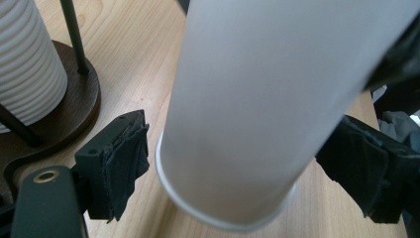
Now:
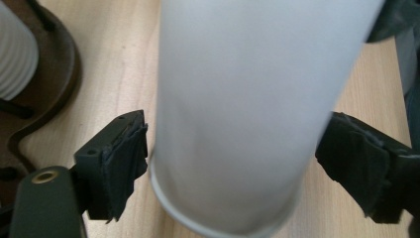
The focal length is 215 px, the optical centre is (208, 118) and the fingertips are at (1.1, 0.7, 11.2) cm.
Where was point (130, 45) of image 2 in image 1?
[148, 98]
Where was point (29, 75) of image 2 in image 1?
[52, 107]
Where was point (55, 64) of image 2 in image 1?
[78, 103]
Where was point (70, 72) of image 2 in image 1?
[89, 112]
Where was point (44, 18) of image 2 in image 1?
[81, 63]
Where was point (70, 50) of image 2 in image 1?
[95, 93]
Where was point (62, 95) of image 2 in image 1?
[75, 131]
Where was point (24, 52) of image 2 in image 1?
[56, 86]
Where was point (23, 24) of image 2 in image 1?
[62, 65]
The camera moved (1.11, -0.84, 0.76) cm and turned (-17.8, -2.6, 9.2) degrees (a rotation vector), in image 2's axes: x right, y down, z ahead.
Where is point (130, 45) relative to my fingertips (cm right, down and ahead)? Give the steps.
In image 1: (148, 98)
Lens distortion: small
Corrected for the turn = (148, 98) rotated by (17.8, 2.6, -9.2) degrees = (146, 37)
Shift in x = 146 - 130 = 16 px
Pixels from centre = 146 - 208 = -62 px
Depth = (focal length · move right - pixels from centre · move ahead) / shift = (215 · 1.11 - (-62) · 0.76) / 16 = (238.65 - (-47.12)) / 16 = 285.77 / 16 = 17.9 cm
Right of the camera ≈ -6.6 cm
Down from the camera ≈ -6.2 cm
From the fingertips = (right, down, depth) - fingertips = (-6.6, -6.2, 17.9) - (1.1, 0.7, 11.2) = (-7.7, -6.9, 6.7) cm
If I closed now, would that point be between the fingertips? no
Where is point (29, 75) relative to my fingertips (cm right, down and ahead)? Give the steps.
In image 1: (52, 107)
Lens distortion: small
Corrected for the turn = (52, 107) rotated by (17.8, 2.6, -9.2) degrees = (54, 64)
Shift in x = 54 - 29 = 25 px
Pixels from centre = 54 - 208 = -154 px
Depth = (focal length · move right - pixels from centre · move ahead) / shift = (215 · 1.11 - (-154) · 0.76) / 25 = (238.65 - (-117.04)) / 25 = 355.69 / 25 = 14.2 cm
Right of the camera ≈ -12.0 cm
Down from the camera ≈ -2.9 cm
From the fingertips = (right, down, depth) - fingertips = (-12.0, -2.9, 14.2) - (1.1, 0.7, 11.2) = (-13.1, -3.6, 3.0) cm
If I closed now, would that point be between the fingertips? no
